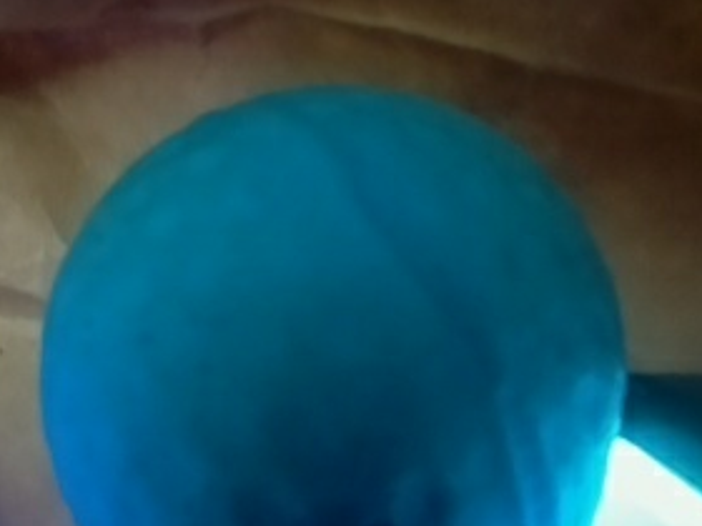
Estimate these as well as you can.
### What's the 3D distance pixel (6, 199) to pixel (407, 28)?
1.5 inches

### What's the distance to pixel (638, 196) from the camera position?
3.2 inches

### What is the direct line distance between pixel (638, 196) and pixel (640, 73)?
0.5 inches

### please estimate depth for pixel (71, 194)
2.9 inches

